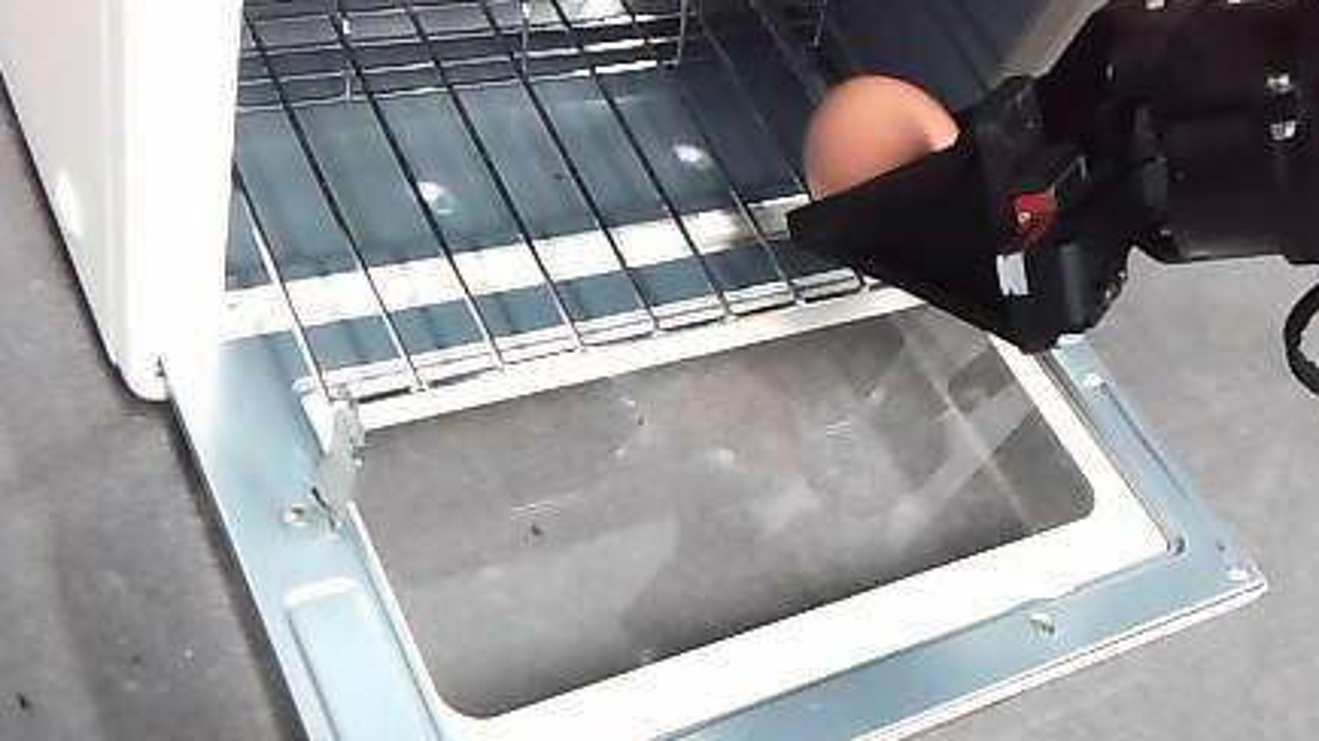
(1) i wonder if the egg is wider than 2 centimeters
Solution: yes
(2) Distance of the toaster oven from the lens (centimetres)? Roughly is fine.
Solution: 43
